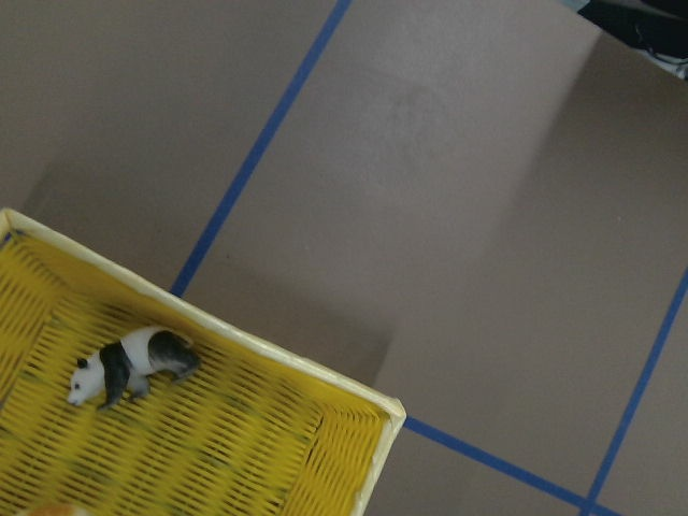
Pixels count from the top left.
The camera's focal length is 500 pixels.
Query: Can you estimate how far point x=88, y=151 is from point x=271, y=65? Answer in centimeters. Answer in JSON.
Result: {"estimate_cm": 15.7}
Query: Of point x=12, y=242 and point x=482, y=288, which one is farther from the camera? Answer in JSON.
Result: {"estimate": "point x=482, y=288"}
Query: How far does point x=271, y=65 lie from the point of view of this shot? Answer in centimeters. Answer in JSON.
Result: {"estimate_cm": 40.3}
